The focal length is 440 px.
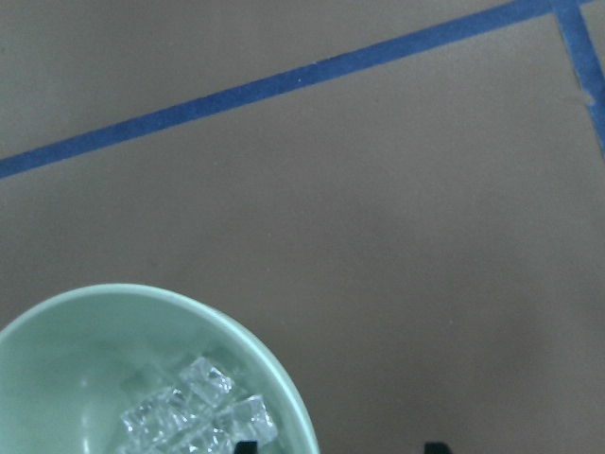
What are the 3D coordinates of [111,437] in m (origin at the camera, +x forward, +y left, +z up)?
(0.185, 0.082, -0.090)

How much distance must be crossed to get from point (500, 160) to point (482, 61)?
0.141ft

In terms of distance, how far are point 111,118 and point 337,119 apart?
11.3cm

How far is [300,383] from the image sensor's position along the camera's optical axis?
18.4cm

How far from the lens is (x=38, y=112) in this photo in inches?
8.90

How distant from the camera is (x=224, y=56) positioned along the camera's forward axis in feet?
0.68

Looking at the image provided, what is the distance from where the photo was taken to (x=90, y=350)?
0.572 ft

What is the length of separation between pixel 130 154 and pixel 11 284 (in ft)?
0.29

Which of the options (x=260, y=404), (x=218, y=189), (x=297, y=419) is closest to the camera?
(x=297, y=419)

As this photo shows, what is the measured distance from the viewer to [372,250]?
0.606 feet

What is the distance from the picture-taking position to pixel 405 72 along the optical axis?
19.1 centimetres

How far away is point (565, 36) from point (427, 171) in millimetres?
79

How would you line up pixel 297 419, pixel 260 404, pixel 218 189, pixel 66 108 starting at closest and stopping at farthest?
pixel 297 419
pixel 260 404
pixel 218 189
pixel 66 108

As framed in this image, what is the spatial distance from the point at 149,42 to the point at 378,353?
18.3 cm

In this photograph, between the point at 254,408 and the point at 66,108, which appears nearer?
the point at 254,408

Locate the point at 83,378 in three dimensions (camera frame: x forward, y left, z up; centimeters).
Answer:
(17.9, 9.0, -6.3)

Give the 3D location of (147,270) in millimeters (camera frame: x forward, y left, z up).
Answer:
(204, 73, -21)

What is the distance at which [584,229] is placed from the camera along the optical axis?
170 mm

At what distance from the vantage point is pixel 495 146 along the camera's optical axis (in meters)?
0.18

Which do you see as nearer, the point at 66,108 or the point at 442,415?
the point at 442,415

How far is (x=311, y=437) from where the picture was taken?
0.504 ft

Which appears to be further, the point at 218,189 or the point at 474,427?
the point at 218,189

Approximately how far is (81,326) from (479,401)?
0.508ft
